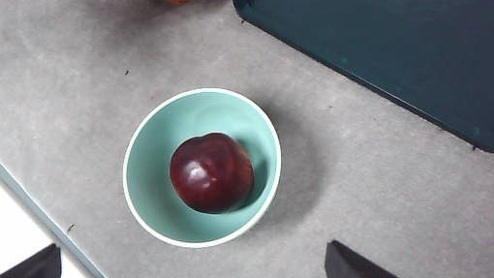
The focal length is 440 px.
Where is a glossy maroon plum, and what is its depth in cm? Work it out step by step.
Location: (210, 169)
Edge pixels: (172, 183), (250, 164)
Apparent span = sqrt((250 - 172)^2 + (183 - 164)^2) = 80 px
Actual span ≈ 5.9 cm
Distance from the camera = focal length * actual span / apparent span = 440 * 5.9 / 80 = 32.5 cm
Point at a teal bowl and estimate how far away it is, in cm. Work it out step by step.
Location: (196, 113)
Edge pixels: (201, 89), (201, 246)
Apparent span = 246 - 89 = 157 px
Actual span ≈ 12.0 cm
Distance from the camera = focal length * actual span / apparent span = 440 * 12.0 / 157 = 33.6 cm
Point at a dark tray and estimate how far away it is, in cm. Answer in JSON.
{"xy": [386, 0], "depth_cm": 35.9}
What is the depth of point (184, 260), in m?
0.350
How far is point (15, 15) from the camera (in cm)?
50.5
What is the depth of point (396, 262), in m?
0.300
